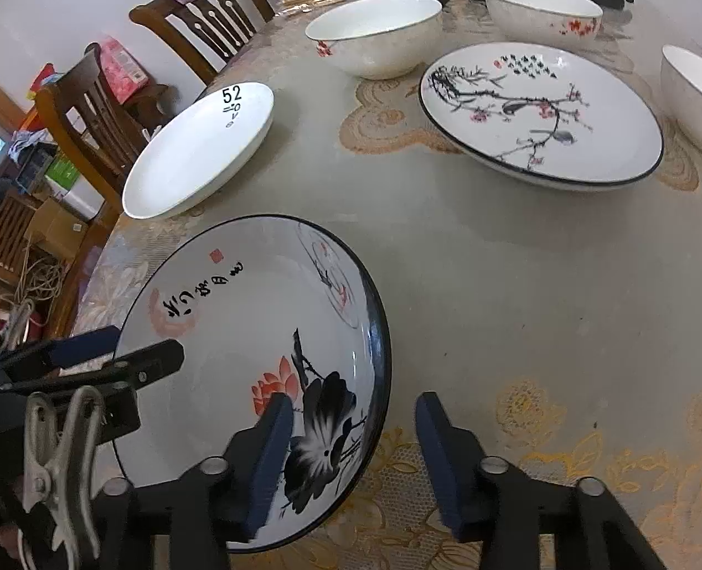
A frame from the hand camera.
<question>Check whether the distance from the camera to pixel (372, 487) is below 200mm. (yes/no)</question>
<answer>Yes</answer>
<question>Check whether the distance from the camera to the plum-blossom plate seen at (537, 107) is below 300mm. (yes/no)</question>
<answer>Yes</answer>
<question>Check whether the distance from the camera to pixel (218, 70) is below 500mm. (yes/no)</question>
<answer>No</answer>
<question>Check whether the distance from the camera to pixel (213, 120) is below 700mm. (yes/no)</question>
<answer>Yes</answer>
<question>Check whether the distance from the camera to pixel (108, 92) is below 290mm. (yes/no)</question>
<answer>No</answer>
